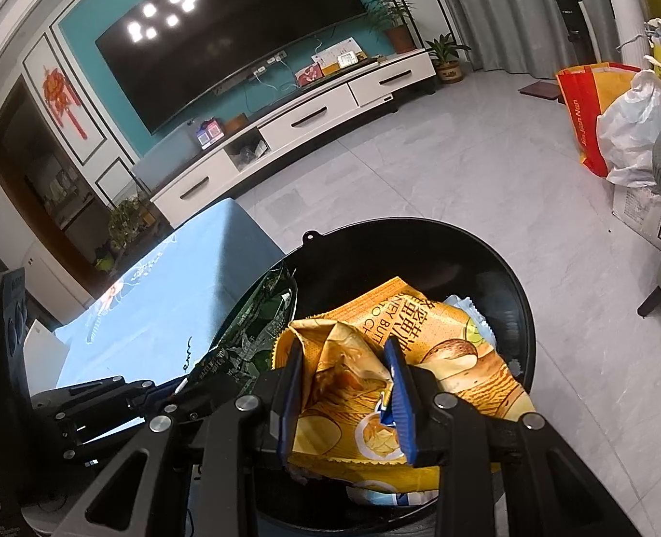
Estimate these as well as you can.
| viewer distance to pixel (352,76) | 60.2 in |
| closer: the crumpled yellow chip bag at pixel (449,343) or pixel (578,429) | the crumpled yellow chip bag at pixel (449,343) |
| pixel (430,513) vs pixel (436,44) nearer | pixel (430,513) |
